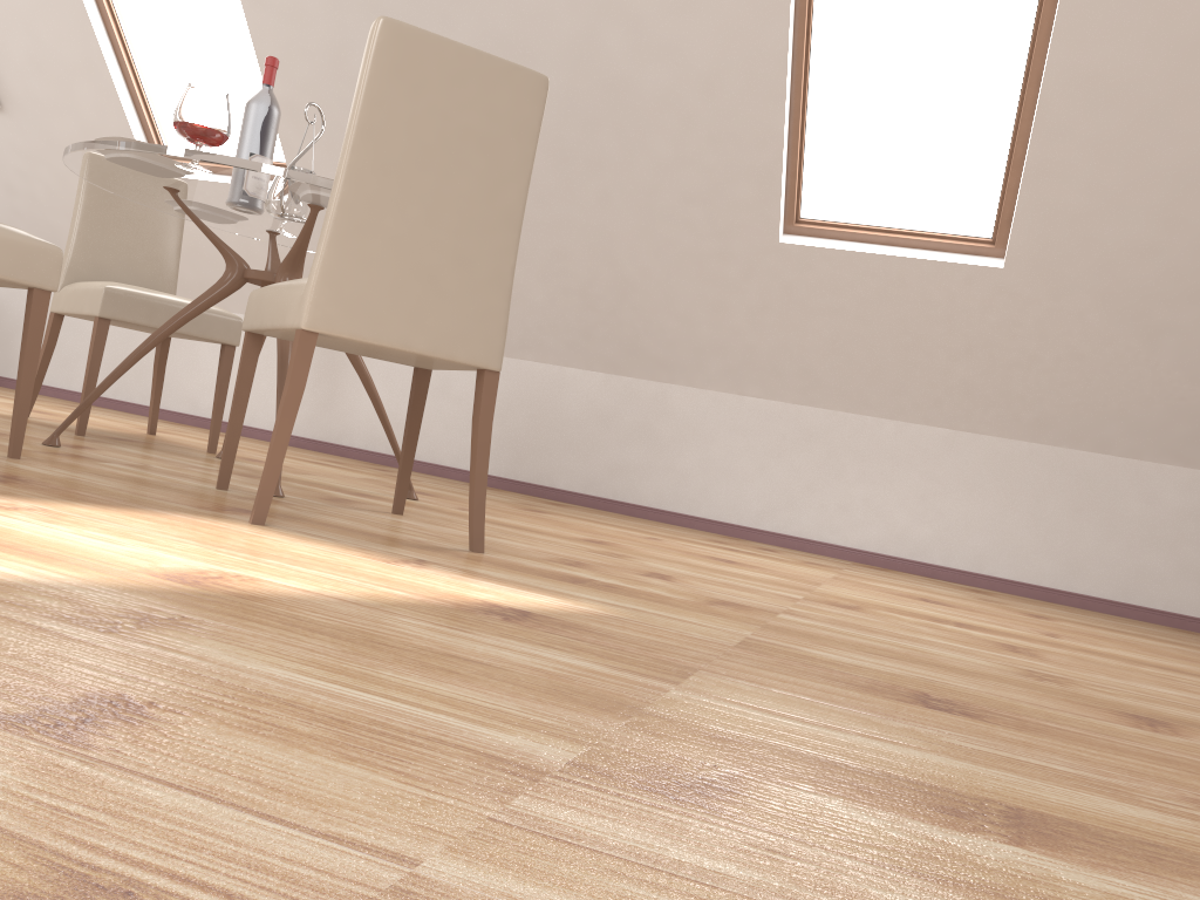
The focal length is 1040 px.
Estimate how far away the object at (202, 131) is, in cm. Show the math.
Edge pixels: (190, 83), (190, 142)
Actual size ≈ 14.5 cm
Size in the image = 142 - 83 = 59 px
Depth = focal length · actual size / size in the image = 1040 · 14.5 / 59 = 255.6 cm
